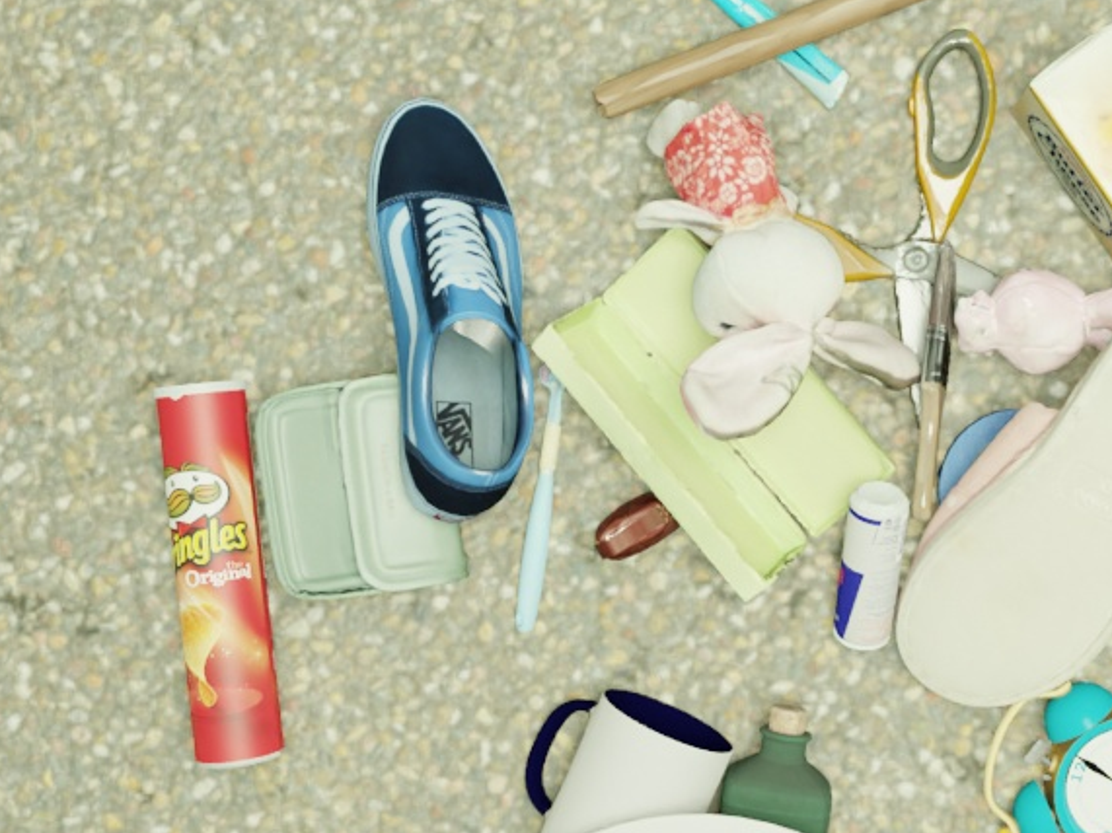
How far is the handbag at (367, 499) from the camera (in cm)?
100.0
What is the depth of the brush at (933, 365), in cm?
96.7
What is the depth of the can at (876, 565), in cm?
97.7
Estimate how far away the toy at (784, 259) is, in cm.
94.7
